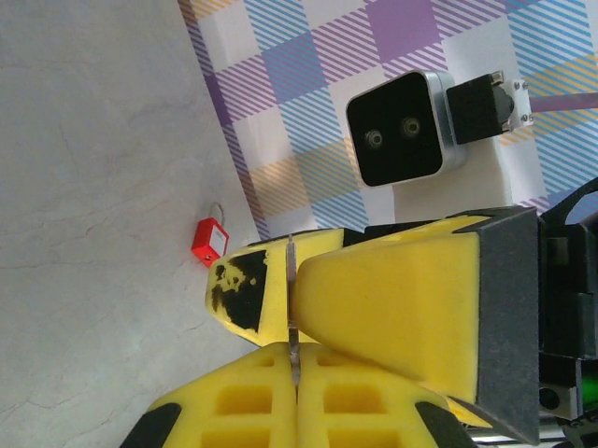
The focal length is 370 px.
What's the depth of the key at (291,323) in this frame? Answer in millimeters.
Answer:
80 mm
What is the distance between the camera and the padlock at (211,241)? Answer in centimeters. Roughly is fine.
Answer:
41 cm
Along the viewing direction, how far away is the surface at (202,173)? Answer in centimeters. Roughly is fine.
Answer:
47 cm
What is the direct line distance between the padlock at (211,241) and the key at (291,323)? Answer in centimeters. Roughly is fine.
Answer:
34 cm
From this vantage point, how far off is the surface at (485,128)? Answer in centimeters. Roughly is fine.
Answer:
14 cm
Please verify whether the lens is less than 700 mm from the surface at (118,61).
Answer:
yes
